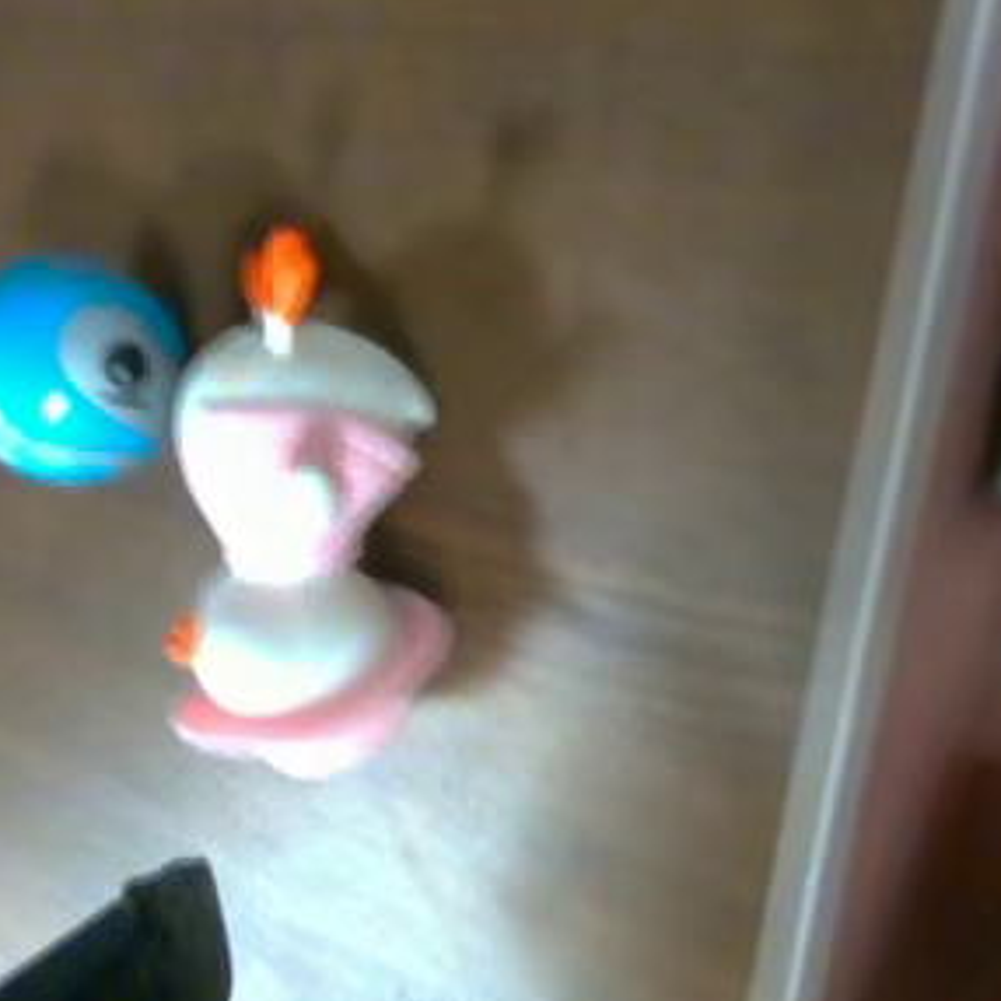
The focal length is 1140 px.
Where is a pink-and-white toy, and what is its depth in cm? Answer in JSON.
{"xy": [309, 645], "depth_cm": 26.4}
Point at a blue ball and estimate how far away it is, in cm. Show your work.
Location: (61, 337)
Edges: (32, 478), (82, 260)
Size in pixels = √((82 - 32)² + (478 - 260)²) = 224 px
Physical size ≈ 5.9 cm
Distance = focal length × physical size / size in pixels = 1140 × 5.9 / 224 = 30.0 cm
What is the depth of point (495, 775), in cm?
29.1
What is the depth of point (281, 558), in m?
0.26
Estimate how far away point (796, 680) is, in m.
0.24
